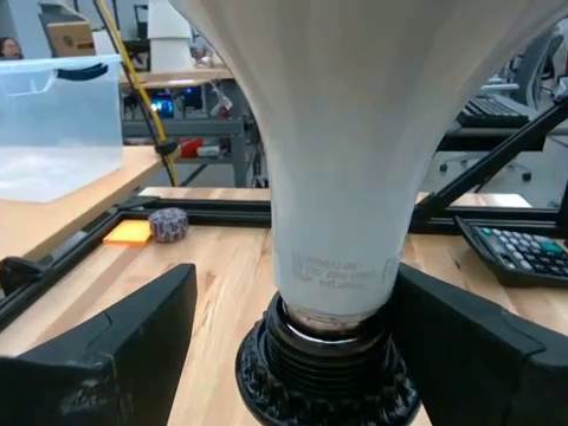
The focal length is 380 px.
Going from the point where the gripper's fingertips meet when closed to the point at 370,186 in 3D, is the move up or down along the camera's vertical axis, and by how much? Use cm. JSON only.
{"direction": "up", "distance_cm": 2.5}

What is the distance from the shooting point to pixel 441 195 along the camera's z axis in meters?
0.62

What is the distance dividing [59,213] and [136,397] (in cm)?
76.6

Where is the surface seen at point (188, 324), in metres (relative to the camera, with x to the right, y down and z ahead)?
(-0.025, 0.029, 0.098)

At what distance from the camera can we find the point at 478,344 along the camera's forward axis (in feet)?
0.23

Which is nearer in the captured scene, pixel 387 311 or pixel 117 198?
pixel 387 311

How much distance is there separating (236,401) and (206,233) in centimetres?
35.0

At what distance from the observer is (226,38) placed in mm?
65

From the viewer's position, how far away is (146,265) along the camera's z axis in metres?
0.56

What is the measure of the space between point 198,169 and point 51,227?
94.98 inches

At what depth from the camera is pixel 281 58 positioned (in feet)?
0.21

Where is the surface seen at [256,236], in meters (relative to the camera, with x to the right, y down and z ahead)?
(-0.048, 0.039, 0.641)

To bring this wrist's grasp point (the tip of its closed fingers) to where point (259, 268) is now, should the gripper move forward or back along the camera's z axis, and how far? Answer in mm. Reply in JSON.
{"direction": "forward", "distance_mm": 441}

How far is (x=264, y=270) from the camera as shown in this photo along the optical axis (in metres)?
0.55

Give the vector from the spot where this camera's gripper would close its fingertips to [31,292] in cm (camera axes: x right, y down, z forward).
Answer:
(-33.5, 8.5, 36.7)

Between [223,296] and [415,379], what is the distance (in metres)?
0.42

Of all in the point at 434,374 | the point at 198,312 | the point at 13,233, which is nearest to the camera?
the point at 434,374

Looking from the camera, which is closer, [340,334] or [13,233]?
[340,334]

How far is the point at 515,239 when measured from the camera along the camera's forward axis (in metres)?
0.56

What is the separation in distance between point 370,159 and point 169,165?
1.06 metres

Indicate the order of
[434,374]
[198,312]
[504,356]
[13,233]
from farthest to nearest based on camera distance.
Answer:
[13,233]
[198,312]
[434,374]
[504,356]

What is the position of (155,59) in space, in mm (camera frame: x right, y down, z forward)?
(-833, -991, 2420)

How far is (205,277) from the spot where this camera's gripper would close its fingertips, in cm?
43.9

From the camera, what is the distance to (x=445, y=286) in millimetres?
91

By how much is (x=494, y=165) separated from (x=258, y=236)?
375 mm

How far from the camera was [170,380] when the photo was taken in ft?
0.28

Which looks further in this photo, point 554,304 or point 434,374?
point 554,304
